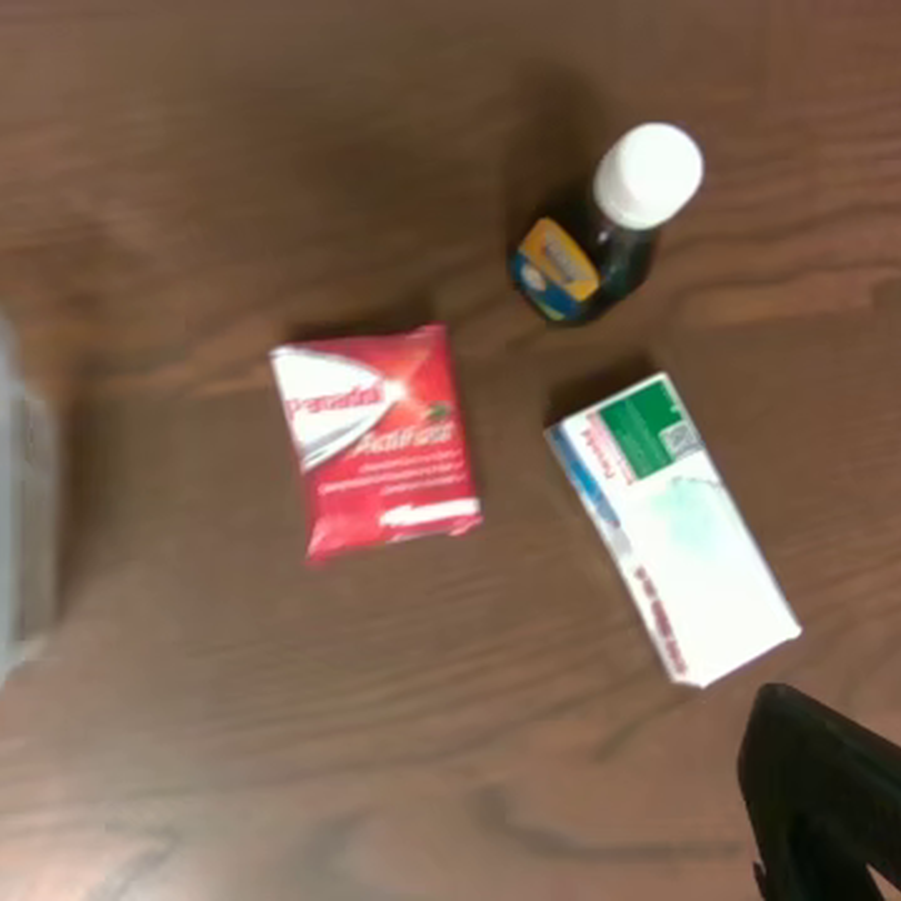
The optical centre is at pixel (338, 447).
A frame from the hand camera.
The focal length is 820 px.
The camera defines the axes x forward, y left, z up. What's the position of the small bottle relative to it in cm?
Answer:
30.8, -9.5, 7.5
